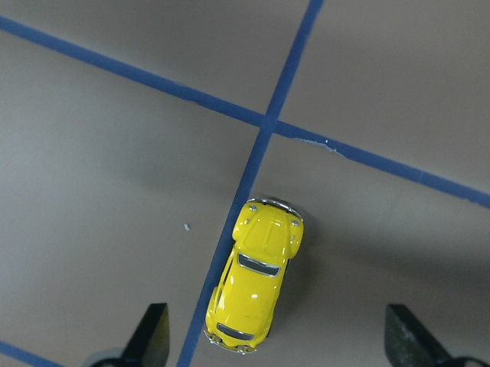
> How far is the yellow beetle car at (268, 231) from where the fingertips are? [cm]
7.6 centimetres
